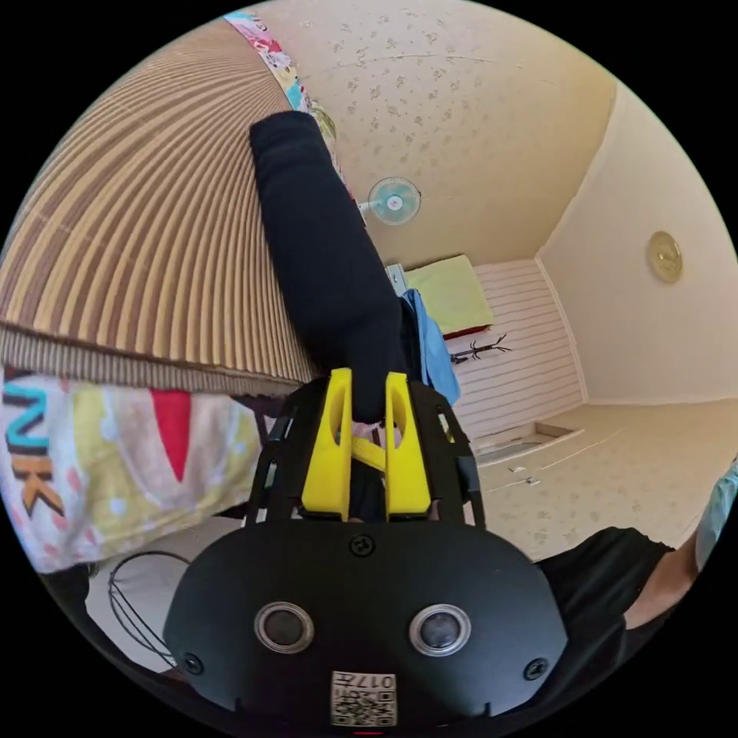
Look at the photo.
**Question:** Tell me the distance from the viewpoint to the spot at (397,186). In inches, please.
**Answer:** roughly 45.3 inches

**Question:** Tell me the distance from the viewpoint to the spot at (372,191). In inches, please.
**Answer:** roughly 48.2 inches

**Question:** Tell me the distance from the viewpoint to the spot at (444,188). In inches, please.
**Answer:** roughly 55.3 inches

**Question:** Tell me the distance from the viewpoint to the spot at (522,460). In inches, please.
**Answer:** roughly 58.0 inches

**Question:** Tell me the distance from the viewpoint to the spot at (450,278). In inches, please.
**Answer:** roughly 91.6 inches

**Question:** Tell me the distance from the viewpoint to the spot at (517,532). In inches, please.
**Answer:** roughly 25.2 inches

